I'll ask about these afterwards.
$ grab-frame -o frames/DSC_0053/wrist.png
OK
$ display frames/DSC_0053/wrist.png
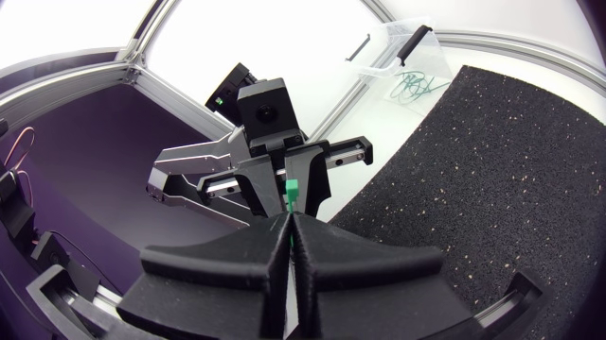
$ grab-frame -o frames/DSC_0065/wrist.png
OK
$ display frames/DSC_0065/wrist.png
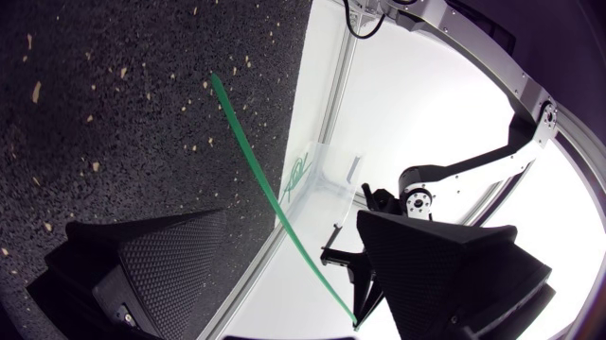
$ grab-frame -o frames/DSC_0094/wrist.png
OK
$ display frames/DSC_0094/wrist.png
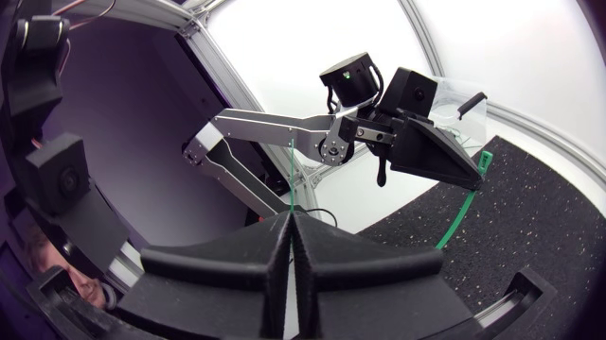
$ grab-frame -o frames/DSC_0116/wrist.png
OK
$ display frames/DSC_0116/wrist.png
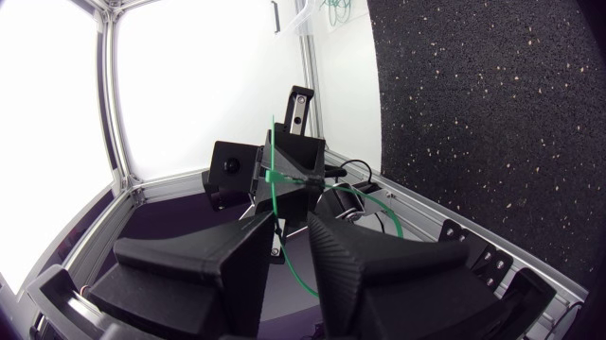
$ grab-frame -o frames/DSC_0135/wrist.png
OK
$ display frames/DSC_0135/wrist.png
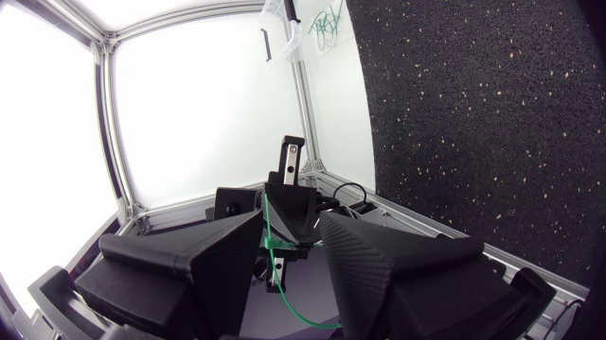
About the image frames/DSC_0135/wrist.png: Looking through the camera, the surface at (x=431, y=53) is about eleven inches away.
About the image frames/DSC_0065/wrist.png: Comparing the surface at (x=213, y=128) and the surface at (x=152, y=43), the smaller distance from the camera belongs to the surface at (x=152, y=43).
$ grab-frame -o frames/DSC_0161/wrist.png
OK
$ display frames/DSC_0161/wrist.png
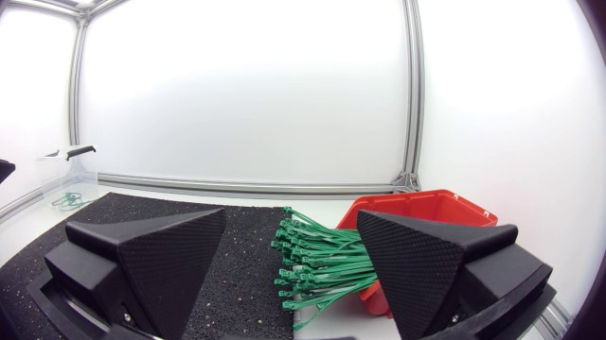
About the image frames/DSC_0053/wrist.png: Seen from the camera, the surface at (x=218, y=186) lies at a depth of seven inches.
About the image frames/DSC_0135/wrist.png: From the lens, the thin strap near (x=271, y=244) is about five inches away.
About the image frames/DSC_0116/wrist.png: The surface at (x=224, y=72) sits twenty-seven inches from the camera.
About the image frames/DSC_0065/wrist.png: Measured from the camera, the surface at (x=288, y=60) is eleven inches away.
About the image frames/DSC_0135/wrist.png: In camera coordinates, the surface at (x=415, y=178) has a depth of fifteen inches.
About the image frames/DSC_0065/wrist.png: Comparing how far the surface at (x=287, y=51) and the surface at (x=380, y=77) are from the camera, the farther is the surface at (x=380, y=77).
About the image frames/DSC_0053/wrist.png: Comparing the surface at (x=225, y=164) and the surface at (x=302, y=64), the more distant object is the surface at (x=302, y=64).
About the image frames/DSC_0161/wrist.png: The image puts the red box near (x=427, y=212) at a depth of thirteen inches.
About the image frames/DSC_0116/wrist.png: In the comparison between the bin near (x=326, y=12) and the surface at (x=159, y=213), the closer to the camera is the bin near (x=326, y=12).
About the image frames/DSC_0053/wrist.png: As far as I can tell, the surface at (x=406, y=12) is twenty-one inches from the camera.
